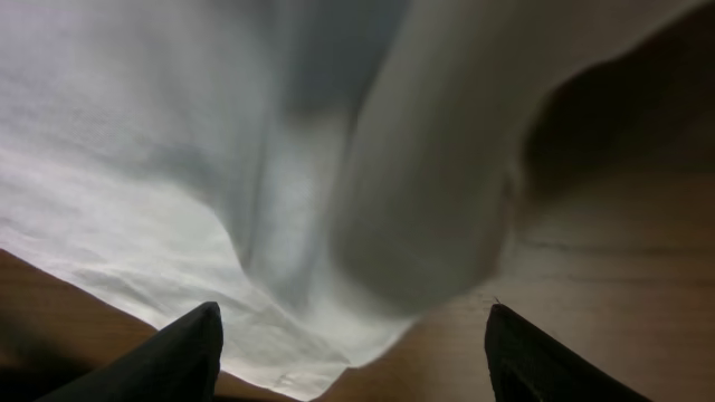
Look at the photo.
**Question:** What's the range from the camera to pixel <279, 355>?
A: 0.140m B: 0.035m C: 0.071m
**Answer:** A

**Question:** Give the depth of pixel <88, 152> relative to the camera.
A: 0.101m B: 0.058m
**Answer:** A

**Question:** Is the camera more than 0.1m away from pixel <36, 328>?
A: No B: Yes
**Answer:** B

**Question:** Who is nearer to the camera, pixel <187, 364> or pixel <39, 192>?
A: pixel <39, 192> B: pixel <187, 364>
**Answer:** B

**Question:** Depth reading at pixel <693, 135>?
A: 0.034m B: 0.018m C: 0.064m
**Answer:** C

